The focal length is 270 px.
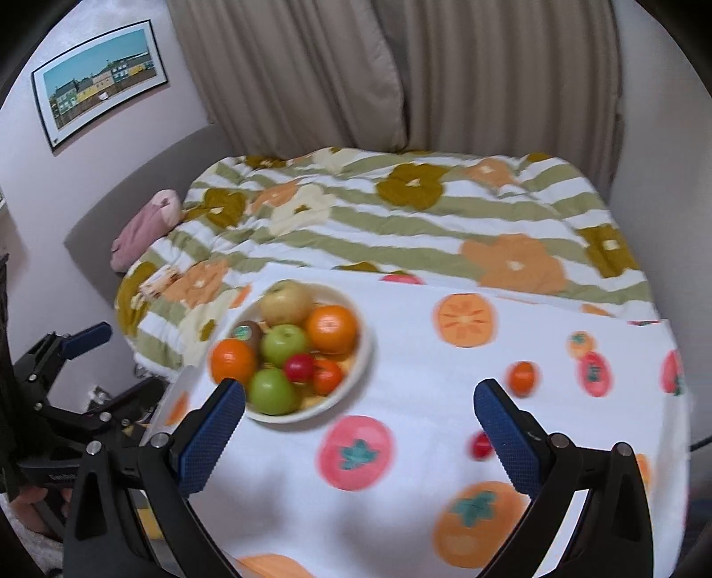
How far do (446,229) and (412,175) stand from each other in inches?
11.56

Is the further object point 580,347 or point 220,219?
point 220,219

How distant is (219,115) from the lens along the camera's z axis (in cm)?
116.4

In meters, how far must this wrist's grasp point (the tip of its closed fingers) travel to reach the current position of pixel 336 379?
0.151

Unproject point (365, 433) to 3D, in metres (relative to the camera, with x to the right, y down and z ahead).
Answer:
(0.009, 0.134, 0.261)

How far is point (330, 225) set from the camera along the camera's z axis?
0.814 meters

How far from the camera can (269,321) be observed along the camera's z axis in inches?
12.53

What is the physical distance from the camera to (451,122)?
0.958m

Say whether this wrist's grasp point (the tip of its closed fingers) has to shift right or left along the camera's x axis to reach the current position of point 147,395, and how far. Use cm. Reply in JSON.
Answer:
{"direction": "left", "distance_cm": 11.9}

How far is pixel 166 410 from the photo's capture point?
28.2 centimetres

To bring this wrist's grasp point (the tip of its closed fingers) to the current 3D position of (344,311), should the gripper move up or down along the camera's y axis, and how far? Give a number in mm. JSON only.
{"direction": "up", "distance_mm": 29}

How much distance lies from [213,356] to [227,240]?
76.1 centimetres

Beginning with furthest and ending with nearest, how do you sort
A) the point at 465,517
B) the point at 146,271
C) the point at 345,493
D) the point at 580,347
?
1. the point at 146,271
2. the point at 580,347
3. the point at 345,493
4. the point at 465,517

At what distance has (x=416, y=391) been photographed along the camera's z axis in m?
0.280

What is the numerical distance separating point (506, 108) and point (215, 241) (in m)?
1.314

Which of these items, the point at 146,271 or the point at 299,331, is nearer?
the point at 299,331

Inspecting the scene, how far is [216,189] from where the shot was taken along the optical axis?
105.0cm

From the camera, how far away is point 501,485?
19.4 centimetres

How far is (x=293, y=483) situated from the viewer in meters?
0.235

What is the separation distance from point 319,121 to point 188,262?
882 mm

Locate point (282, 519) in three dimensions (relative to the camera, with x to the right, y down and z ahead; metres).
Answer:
(-0.076, 0.221, 0.208)

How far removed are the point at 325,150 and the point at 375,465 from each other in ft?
4.314

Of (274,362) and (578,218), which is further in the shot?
(578,218)

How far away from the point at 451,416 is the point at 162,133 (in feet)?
5.474

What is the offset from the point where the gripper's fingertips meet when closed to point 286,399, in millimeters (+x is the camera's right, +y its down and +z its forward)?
(-72, 61, 132)

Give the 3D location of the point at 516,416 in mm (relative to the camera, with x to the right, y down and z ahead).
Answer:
(56, 39, 77)

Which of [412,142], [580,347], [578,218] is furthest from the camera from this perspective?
[412,142]
